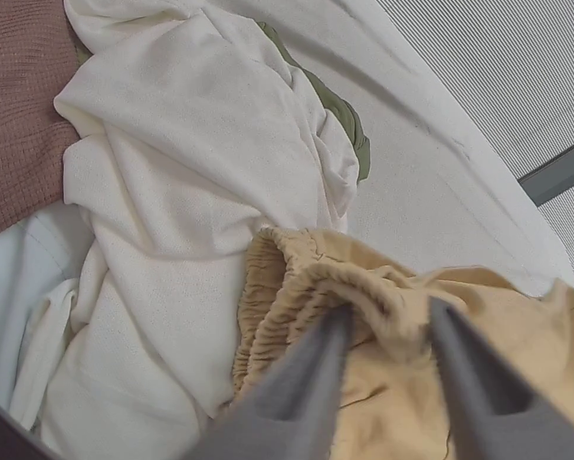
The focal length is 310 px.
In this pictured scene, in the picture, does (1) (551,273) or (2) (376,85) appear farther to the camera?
(1) (551,273)

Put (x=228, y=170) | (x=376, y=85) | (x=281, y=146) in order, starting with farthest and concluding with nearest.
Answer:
1. (x=376, y=85)
2. (x=281, y=146)
3. (x=228, y=170)

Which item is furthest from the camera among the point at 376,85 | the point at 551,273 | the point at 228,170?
the point at 551,273

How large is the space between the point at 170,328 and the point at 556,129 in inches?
57.69

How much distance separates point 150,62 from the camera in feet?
0.439

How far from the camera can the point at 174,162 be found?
0.402 ft

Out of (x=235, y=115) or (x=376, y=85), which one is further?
(x=376, y=85)

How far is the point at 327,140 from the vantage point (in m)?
0.206

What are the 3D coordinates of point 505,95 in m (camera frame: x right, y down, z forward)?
(0.874, -0.516, 0.933)

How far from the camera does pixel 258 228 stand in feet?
0.444

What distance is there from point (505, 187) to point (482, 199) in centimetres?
32.7

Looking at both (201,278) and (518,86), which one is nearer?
(201,278)

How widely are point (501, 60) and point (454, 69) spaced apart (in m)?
0.197

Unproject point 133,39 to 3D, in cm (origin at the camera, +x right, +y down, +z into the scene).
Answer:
(-8.6, -9.0, 13.7)

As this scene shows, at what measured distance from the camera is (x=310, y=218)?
165 millimetres

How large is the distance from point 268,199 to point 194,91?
62 mm

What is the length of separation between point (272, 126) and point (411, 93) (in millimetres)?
446

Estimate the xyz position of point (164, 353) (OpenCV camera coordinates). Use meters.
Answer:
(-0.041, 0.041, 0.102)

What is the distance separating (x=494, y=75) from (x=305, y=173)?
1211 millimetres

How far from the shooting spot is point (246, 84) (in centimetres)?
15.7

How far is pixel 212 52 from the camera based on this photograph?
0.154 m

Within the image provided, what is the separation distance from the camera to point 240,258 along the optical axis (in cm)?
12.8

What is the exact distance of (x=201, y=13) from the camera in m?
0.171
